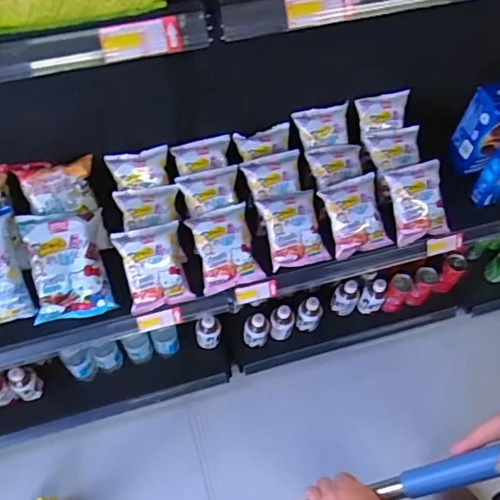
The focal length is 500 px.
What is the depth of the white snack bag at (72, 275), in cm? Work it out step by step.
Endpoints: (55, 215), (77, 319)
True span ≈ 21.8 cm
Span in the image = √((77 − 55)² + (319 − 215)²) = 106 px
Distance from the camera = focal length × true span / span in the image = 500 × 21.8 / 106 = 102.8 cm
